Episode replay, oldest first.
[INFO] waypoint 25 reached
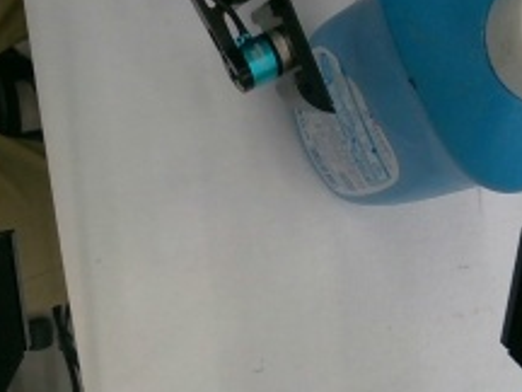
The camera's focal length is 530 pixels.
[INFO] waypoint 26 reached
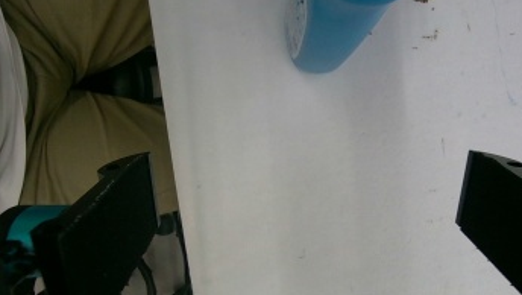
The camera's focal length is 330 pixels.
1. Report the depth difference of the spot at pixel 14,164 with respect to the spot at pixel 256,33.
Along the optical axis, the spot at pixel 14,164 is offset behind the spot at pixel 256,33 by 3.6 in.
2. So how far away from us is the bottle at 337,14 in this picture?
From the viewpoint of this photo, the bottle at 337,14 is 6.0 in away.
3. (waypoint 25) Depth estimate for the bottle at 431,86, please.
The distance between the lens and the bottle at 431,86 is 5.7 in.
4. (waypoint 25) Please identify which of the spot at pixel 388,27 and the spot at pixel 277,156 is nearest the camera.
Depth-wise, of the spot at pixel 388,27 and the spot at pixel 277,156, the nearer is the spot at pixel 388,27.
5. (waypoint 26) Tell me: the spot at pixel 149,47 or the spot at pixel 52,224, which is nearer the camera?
Between the spot at pixel 149,47 and the spot at pixel 52,224, the one more in the foreground is the spot at pixel 52,224.
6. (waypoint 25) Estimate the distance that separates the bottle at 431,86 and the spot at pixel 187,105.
Going straight from the bottle at 431,86 to the spot at pixel 187,105 covers 6.7 in.
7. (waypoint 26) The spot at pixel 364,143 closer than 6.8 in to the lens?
Nope
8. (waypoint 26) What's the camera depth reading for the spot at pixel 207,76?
The camera sees the spot at pixel 207,76 at a depth of 11.3 in.
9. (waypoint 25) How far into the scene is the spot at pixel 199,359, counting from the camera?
The range from the camera to the spot at pixel 199,359 is 11.3 in.
